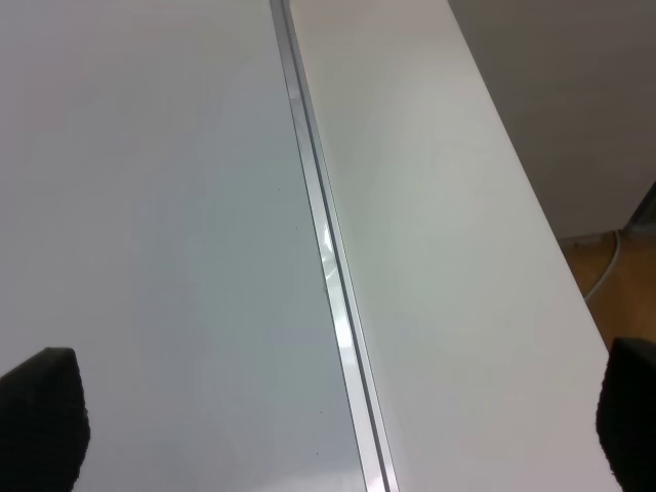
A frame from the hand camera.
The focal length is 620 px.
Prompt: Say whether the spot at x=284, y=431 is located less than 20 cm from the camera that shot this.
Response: Nope

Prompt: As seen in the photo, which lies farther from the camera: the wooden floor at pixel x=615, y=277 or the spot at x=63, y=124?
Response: Of the pair the wooden floor at pixel x=615, y=277 and the spot at x=63, y=124, the one farther out is the wooden floor at pixel x=615, y=277.

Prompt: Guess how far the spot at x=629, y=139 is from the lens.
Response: From the look of it, the spot at x=629, y=139 is 102.2 cm from the camera.

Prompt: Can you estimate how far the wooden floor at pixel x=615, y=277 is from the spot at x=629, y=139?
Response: Measured in 3D, the distance from the spot at x=629, y=139 to the wooden floor at pixel x=615, y=277 is 37.3 cm.

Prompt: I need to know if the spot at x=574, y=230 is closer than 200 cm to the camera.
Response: Yep

